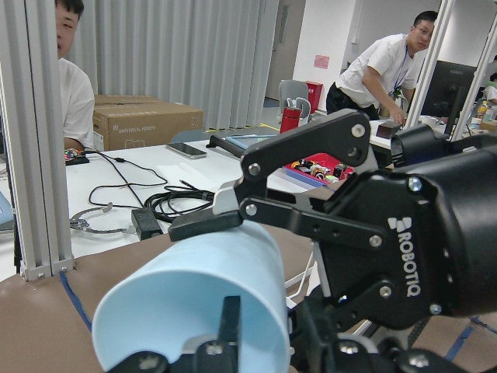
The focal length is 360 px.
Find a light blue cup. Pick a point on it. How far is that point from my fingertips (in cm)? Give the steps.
Where the fingertips would meet: at (278, 317), depth ≈ 16.0 cm
Light blue cup: at (168, 305), depth ≈ 16.5 cm
Forward = object depth - fingertip depth = 16.5 - 16.0 = 0.5 cm
Right of the fingertips ≈ -5.0 cm
Down from the fingertips ≈ -0.4 cm
Total distance = sqrt(forward^2 + right^2 + down^2) = sqrt(0.5^2 + (-5.0)^2 + (-0.4)^2) = 5.0 cm
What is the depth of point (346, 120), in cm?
15.6
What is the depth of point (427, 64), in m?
1.169
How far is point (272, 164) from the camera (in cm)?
16.2
